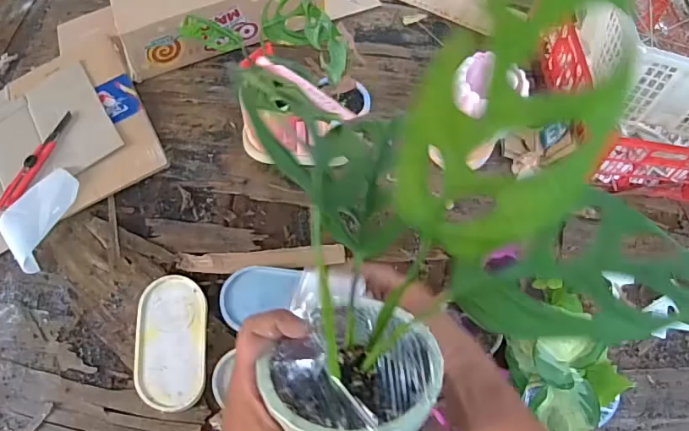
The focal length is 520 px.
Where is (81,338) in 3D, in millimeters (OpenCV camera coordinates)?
(-339, 160, 596)

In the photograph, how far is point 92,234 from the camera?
0.66 meters

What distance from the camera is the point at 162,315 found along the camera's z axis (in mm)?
605

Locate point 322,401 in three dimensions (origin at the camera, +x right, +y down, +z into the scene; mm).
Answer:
(-13, 108, 286)

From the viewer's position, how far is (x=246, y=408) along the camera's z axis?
307 mm

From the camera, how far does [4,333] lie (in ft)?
1.93

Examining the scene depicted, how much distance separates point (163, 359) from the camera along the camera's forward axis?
1.915 feet

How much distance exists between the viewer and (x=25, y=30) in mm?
853

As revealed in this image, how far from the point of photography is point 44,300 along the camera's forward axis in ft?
2.02

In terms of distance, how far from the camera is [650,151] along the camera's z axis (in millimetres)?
697

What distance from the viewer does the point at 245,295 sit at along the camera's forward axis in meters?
0.63

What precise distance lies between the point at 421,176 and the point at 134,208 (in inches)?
22.70

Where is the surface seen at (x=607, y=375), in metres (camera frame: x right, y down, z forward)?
(0.312, 0.189, 0.537)
